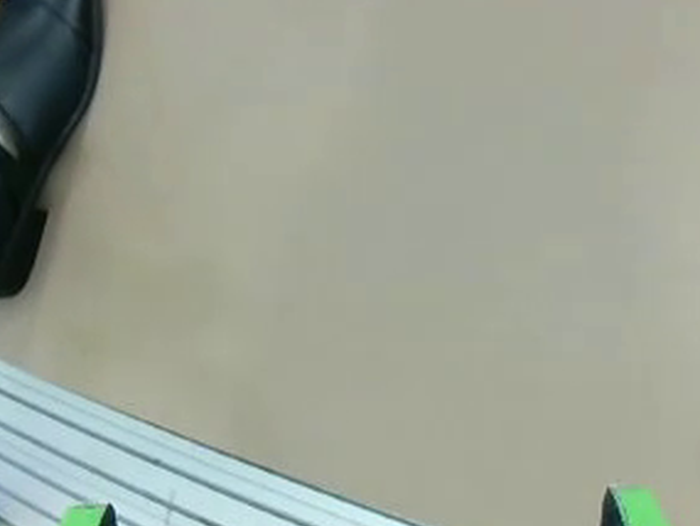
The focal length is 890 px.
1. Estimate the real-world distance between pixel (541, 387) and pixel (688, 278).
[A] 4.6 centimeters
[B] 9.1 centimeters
B
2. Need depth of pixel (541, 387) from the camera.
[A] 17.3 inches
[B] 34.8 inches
A
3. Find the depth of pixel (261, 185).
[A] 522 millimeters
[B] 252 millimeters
A
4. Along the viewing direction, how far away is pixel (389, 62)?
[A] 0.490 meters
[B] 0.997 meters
A
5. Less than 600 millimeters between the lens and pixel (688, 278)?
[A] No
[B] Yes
B
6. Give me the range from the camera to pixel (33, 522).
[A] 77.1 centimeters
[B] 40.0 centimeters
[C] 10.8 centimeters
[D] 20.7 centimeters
A
